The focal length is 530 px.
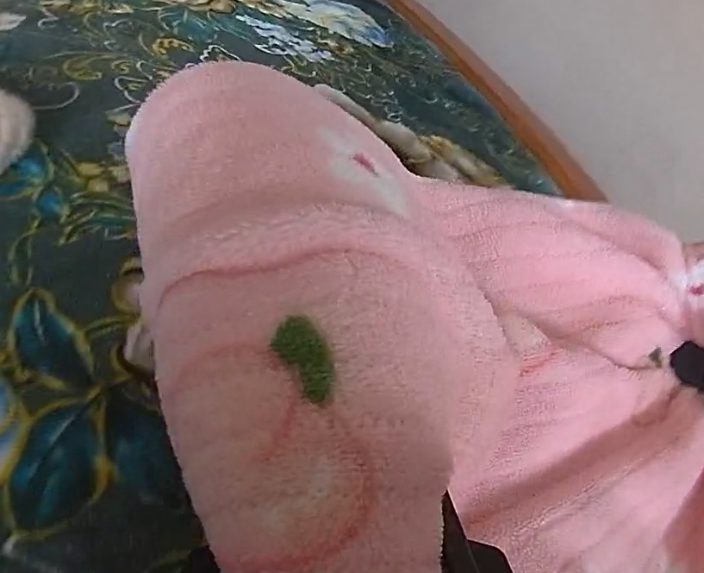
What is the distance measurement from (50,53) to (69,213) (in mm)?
218

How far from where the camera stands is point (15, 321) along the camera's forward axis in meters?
0.207

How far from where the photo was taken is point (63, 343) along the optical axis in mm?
212

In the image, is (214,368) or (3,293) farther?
(3,293)

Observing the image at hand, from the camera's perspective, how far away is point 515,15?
79.45 inches

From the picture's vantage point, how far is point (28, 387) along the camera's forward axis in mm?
191

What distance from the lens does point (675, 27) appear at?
1.490 m

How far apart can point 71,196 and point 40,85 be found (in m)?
0.143

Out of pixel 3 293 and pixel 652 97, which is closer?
pixel 3 293

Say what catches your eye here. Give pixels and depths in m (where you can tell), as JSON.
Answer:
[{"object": "fluffy pink garment", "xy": [330, 410]}, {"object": "teal floral blanket", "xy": [3, 289], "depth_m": 0.215}]

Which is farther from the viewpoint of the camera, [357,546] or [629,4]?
[629,4]

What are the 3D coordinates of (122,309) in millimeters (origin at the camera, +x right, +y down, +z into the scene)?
(-111, 9, 241)

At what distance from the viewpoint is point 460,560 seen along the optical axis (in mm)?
83

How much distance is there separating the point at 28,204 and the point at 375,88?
0.429 m

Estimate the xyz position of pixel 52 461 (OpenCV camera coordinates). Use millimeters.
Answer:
(-119, 65, 176)

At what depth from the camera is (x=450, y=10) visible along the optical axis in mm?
2276

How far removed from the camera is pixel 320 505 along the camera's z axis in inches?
3.35

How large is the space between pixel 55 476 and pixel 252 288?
0.446 feet
